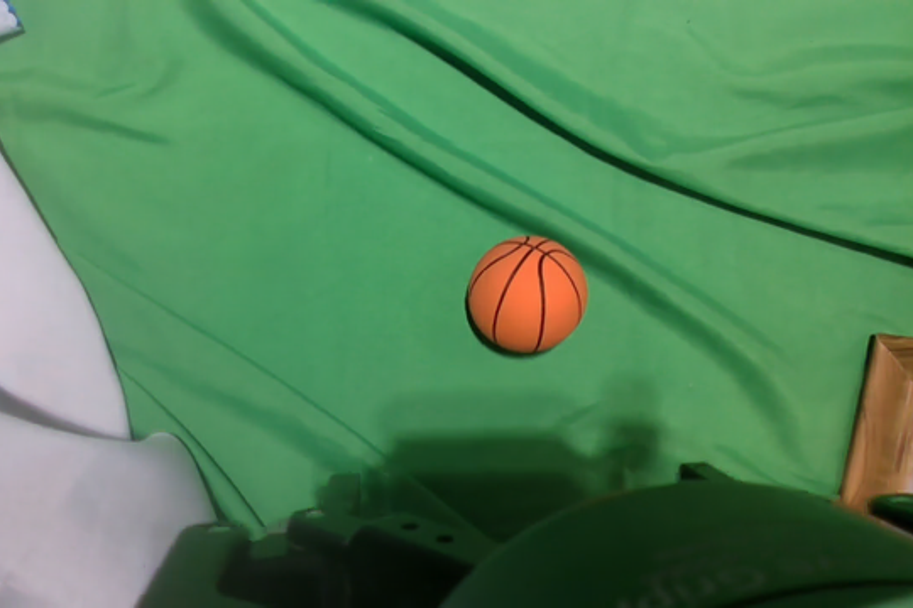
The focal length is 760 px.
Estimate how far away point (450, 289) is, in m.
0.423
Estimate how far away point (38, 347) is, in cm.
41.1
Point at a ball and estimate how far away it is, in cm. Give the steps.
Position in the image: (528, 296)
Edges: (467, 294), (587, 294)
Size in the image = 587 − 467 = 120 px
True size ≈ 5.9 cm
Depth = focal length × true size ÷ size in the image = 760 × 5.9 ÷ 120 = 37.4 cm
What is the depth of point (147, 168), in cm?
42.5
